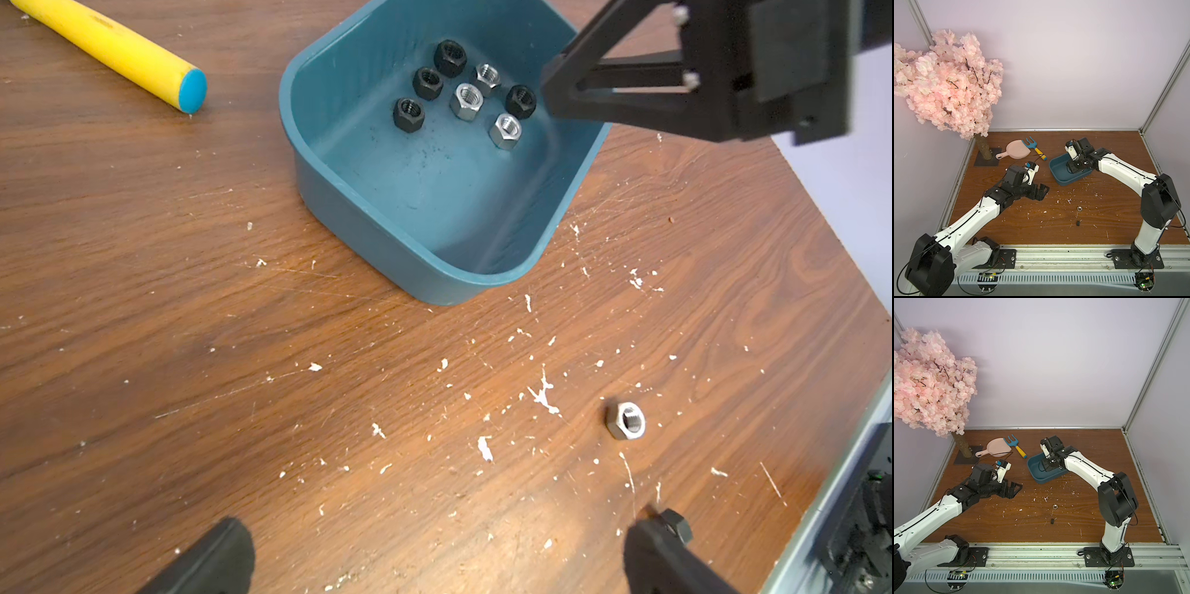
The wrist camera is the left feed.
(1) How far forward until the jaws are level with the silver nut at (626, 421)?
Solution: 15.8 cm
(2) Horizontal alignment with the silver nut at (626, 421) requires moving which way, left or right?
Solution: right
